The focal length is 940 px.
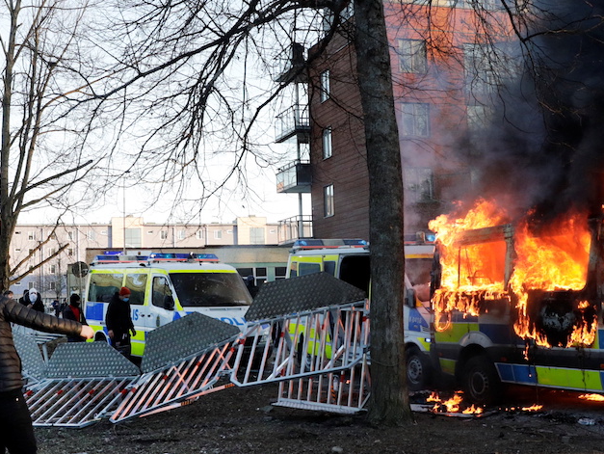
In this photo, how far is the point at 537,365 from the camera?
36.5 ft

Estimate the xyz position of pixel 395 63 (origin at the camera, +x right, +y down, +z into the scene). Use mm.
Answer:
(1884, -3298, 18599)

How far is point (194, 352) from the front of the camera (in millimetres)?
11474

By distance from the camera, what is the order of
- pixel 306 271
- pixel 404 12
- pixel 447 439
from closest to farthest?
pixel 447 439
pixel 404 12
pixel 306 271

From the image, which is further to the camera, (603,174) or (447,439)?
(603,174)

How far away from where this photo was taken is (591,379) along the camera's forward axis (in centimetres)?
1036

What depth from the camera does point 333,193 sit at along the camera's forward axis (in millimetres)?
34037

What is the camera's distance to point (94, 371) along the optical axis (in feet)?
38.9

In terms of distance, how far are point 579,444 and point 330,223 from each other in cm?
2554

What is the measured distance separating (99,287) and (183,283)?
343 cm

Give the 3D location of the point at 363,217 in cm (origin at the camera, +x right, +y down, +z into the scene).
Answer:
(206, -33, 3110)

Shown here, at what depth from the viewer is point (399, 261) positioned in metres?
10.1

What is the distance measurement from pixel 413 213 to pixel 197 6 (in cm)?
1587

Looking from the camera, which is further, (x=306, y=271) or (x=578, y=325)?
(x=306, y=271)

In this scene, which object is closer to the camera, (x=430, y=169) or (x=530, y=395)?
(x=530, y=395)

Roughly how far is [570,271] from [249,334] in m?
4.02

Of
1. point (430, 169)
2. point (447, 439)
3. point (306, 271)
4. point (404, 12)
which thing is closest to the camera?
point (447, 439)

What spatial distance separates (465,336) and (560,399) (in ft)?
4.91

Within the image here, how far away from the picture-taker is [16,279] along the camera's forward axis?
75.7 ft

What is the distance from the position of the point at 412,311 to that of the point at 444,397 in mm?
1297

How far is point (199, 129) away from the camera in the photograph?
10369mm

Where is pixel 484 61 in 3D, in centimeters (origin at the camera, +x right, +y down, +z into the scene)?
(211, -192, 1064)

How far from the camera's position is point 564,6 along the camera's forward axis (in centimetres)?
1281
